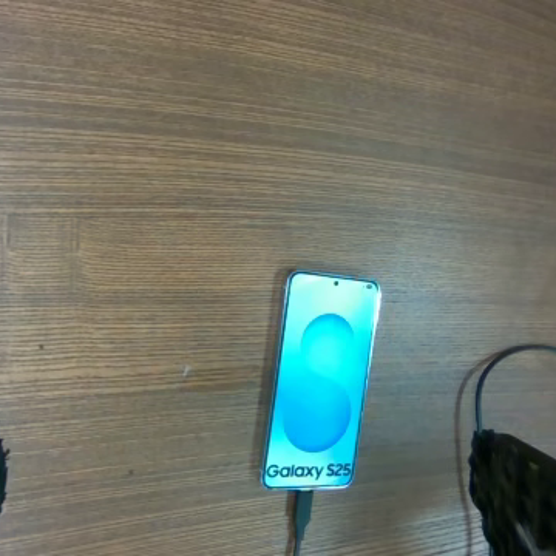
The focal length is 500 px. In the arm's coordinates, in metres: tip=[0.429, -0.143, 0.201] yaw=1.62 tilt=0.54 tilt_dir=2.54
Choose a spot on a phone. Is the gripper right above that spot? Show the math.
Phone: at (331, 301)
Spot straight below the gripper: (122, 323)
Offset right in the image ≈ 0.135 m
Offset up in the image ≈ 0.011 m
Image right, in the arm's axes = (cos(yaw), sin(yaw)) = (cos(1.62), sin(1.62)) = (-0.049, 0.999)
Image up, in the arm's axes = (-sin(yaw), cos(yaw)) = (-0.999, -0.049)
Move = offset right × image right + offset up × image up = 0.135 × (-0.049, 0.999) + 0.011 × (-0.999, -0.049) = (-0.018, 0.134) m
Goal = tip + move = (0.429, -0.143) + (-0.018, 0.134) = (0.411, -0.009) m
Length of the move = √((-0.018)² + 0.134²) = 0.135 m
Lined up (within 0.02 m)? 0.135 ≥ 0.02, so no
